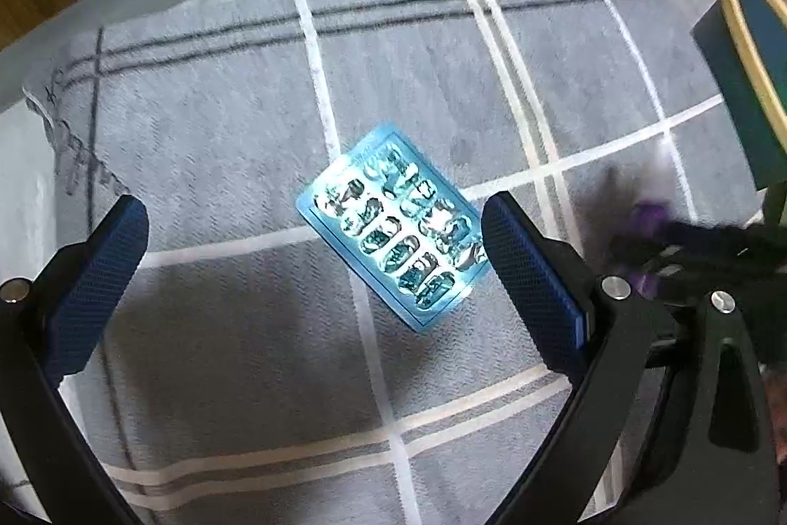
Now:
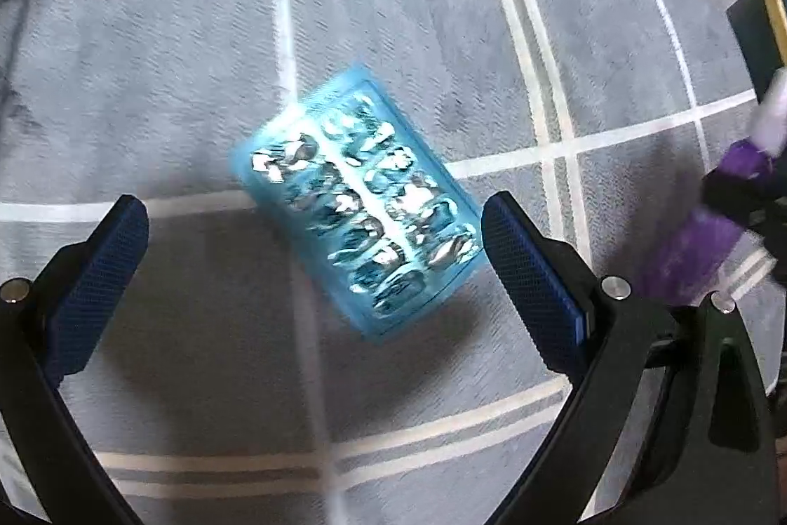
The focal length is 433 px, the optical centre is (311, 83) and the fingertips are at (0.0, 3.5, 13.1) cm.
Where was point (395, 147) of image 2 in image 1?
[421, 181]
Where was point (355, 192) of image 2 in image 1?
[394, 218]
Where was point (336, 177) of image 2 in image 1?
[379, 209]
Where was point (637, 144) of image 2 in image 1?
[613, 157]
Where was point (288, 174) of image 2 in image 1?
[342, 210]
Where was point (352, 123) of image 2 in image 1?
[386, 167]
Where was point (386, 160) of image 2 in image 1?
[414, 191]
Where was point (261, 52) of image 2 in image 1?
[308, 118]
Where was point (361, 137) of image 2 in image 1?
[394, 176]
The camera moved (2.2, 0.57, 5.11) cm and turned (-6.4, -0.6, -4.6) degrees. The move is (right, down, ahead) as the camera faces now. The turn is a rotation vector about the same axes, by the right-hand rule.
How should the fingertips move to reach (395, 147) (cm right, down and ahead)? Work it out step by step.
In image 1: (421, 181)
Lens distortion: too large to triangulate
Depth by eye ≈ 16.7 cm
Right of the camera = (x - centre x) × depth / focal length = (395 - 311) × 16.7 / 433 = 3.2 cm
Down from the camera = (y - centre y) × depth / focal length = (147 - 83) × 16.7 / 433 = 2.5 cm
From the fingertips = (right, down, depth) - fingertips = (3.2, 2.5, 16.7) - (0.0, 3.5, 13.1) = (3.2, -1.0, 3.6) cm
Is that point where the fingertips would close? no
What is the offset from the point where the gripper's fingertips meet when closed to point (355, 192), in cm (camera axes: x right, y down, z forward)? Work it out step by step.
In image 1: (394, 218)
Lens distortion: too large to triangulate
Depth by eye ≈ 15.9 cm
Right of the camera = (x - centre x) × depth / focal length = (355 - 311) × 15.9 / 433 = 1.6 cm
Down from the camera = (y - centre y) × depth / focal length = (192 - 83) × 15.9 / 433 = 4.0 cm
From the fingertips = (right, down, depth) - fingertips = (1.6, 4.0, 15.9) - (0.0, 3.5, 13.1) = (1.6, 0.5, 2.8) cm
Is that point where the fingertips would close? no
